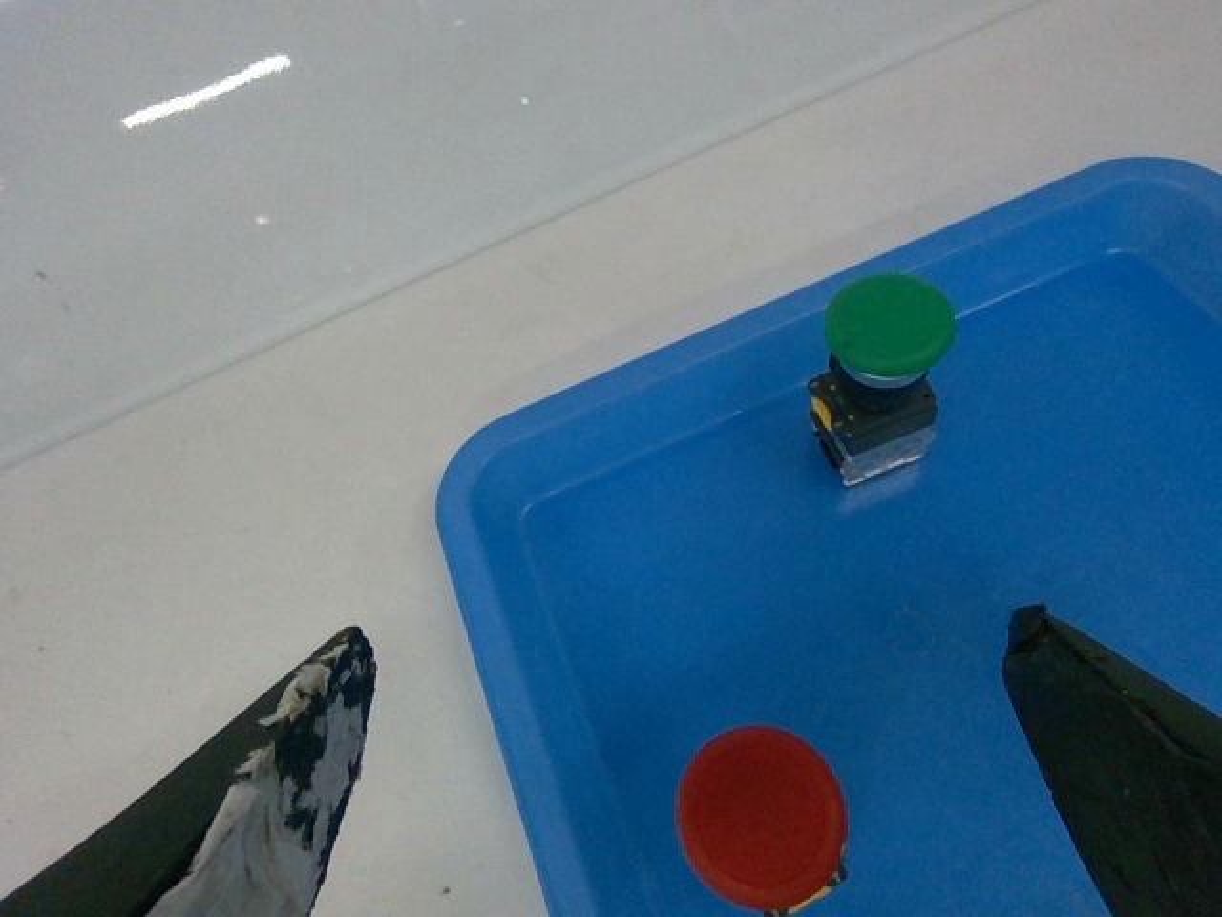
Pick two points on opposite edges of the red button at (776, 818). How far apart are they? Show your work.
Real size ≈ 3.6 cm
Edges: (678, 818), (846, 818)
Size in pixels = 846 - 678 = 168 px
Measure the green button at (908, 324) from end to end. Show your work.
Real size ≈ 3.7 cm
Edges: (825, 324), (955, 324)
Size in pixels = 955 - 825 = 130 px
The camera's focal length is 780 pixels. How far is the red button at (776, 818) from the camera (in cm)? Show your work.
Depth = focal length × real size / size in pixels = 780 × 3.6 / 168 = 16.7 cm
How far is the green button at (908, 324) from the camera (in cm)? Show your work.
Depth = focal length × real size / size in pixels = 780 × 3.7 / 130 = 22.2 cm
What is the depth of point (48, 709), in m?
0.30
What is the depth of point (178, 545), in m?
0.33
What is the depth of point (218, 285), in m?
0.37
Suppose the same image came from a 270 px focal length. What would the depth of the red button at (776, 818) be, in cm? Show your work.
Depth = focal length × real size / size in pixels = 270 × 3.6 / 168 = 5.8 cm
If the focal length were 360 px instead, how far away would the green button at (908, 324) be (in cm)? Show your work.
Depth = focal length × real size / size in pixels = 360 × 3.7 / 130 = 10.2 cm
